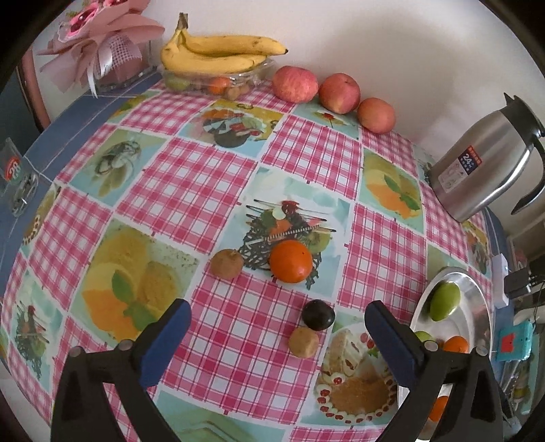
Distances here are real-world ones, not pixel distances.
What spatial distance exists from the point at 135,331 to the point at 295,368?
0.469 feet

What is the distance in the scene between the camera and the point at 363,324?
0.180m

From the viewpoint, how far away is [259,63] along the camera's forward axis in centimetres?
26.1

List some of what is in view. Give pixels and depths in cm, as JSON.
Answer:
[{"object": "dark plum", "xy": [318, 315], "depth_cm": 15.5}, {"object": "brown fruit", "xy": [227, 264], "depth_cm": 15.8}, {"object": "small tan fruit", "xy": [304, 342], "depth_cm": 14.5}]

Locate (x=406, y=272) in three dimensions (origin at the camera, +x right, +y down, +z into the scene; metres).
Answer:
(0.154, 0.040, 0.211)

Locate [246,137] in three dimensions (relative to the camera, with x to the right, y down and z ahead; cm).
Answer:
(-3.8, -13.0, 24.5)

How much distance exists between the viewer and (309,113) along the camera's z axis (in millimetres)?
301

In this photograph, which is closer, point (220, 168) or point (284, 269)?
point (284, 269)

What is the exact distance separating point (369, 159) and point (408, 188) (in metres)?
0.077

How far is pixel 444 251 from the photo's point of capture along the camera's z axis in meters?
0.238

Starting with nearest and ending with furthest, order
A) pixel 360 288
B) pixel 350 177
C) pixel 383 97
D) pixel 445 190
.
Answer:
pixel 360 288 < pixel 350 177 < pixel 445 190 < pixel 383 97

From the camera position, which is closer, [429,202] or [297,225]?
[297,225]

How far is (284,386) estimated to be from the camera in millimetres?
145

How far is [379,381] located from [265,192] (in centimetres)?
23.3

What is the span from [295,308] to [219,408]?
0.114 metres

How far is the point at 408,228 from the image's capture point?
9.39 inches

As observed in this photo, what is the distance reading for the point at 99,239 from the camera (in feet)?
0.528

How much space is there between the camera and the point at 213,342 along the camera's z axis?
0.496 feet
